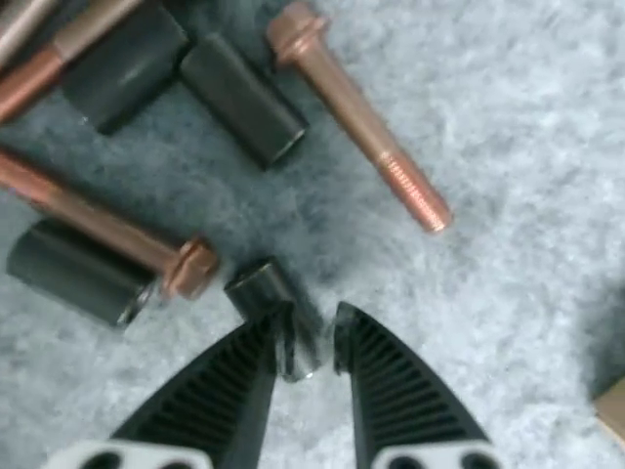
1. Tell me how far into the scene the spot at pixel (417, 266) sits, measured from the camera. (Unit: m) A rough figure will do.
Around 0.13 meters.
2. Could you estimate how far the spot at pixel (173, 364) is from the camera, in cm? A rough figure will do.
Around 13 centimeters.
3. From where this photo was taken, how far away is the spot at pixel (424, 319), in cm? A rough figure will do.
Around 13 centimeters.
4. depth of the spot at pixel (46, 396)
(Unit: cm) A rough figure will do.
Around 13 centimeters.
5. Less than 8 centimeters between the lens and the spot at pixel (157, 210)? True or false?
False.
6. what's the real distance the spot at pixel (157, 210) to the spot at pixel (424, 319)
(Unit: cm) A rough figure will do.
Around 8 centimeters.
